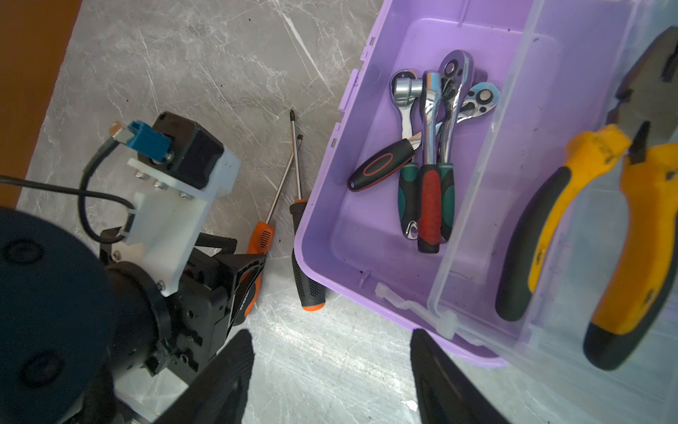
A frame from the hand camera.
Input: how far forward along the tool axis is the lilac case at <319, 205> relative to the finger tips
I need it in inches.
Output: around 4.2 inches
